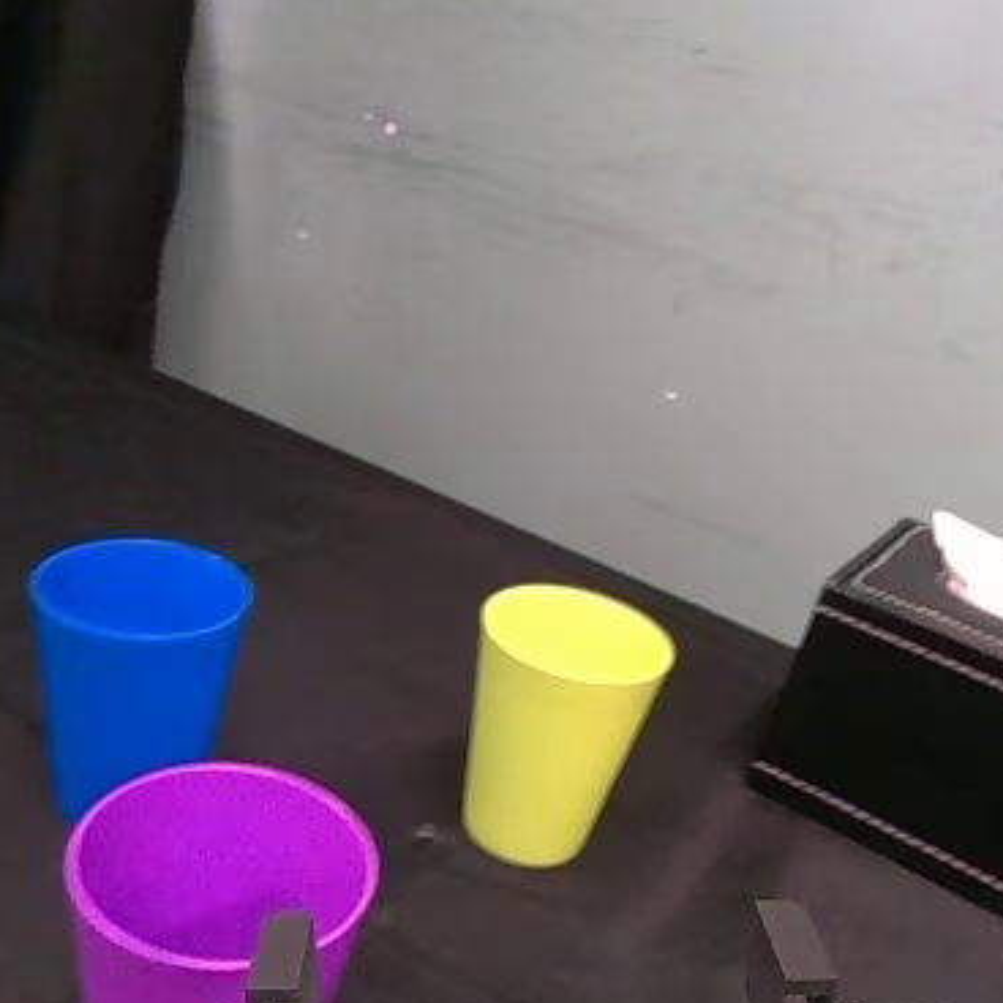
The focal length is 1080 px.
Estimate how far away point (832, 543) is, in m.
0.80
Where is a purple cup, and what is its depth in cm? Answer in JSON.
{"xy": [192, 854], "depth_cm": 25.9}
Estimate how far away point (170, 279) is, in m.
1.12
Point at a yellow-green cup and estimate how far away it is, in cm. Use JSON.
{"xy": [538, 690], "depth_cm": 33.1}
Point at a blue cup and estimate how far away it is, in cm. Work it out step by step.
Position in the image: (124, 699)
Edge pixels: (43, 686), (233, 662)
Apparent size = √((233 − 43)² + (686 − 662)²) = 192 px
True size ≈ 5.5 cm
Depth = focal length × true size ÷ apparent size = 1080 × 5.5 ÷ 192 = 30.9 cm
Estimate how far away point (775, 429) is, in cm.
79.9
